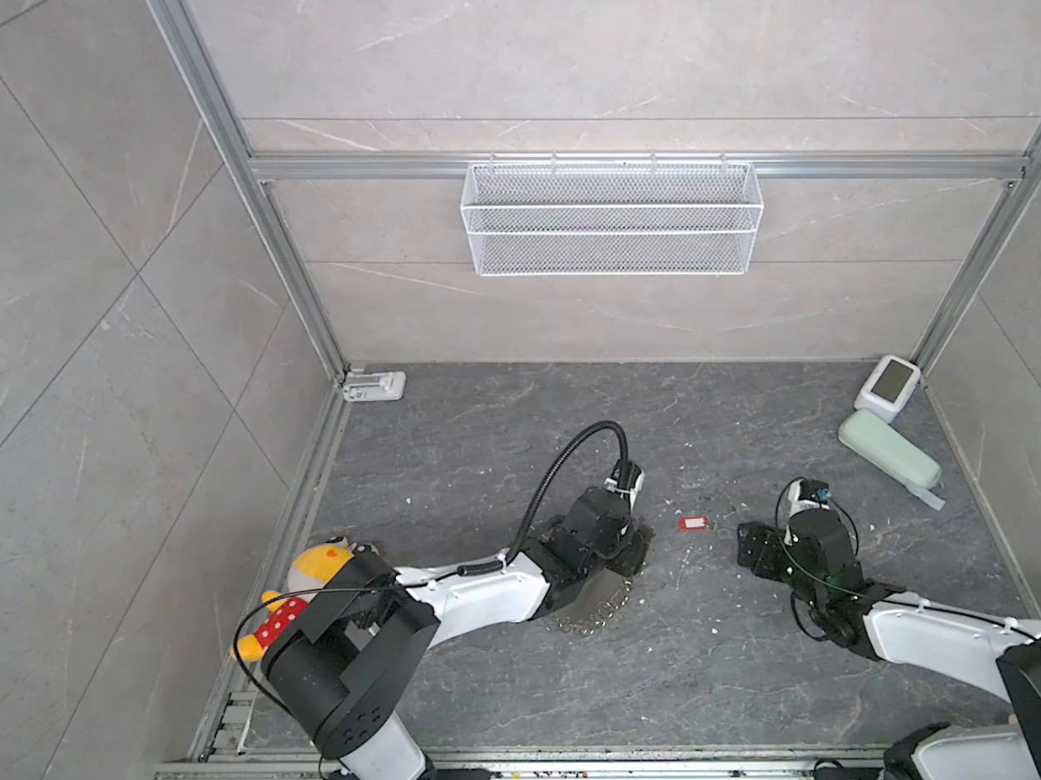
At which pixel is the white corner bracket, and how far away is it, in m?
(361, 385), 1.177 m
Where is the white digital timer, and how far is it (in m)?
(887, 388), 1.142 m
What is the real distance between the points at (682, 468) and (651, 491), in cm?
7.4
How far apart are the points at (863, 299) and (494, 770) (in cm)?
100.4
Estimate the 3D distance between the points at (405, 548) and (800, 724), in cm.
63.3
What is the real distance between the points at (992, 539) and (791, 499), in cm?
46.0
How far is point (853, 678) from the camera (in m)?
0.849
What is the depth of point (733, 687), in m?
0.843
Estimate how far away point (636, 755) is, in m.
0.804
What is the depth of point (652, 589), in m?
0.931
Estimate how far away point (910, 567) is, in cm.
96.8
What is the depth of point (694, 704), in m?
0.826
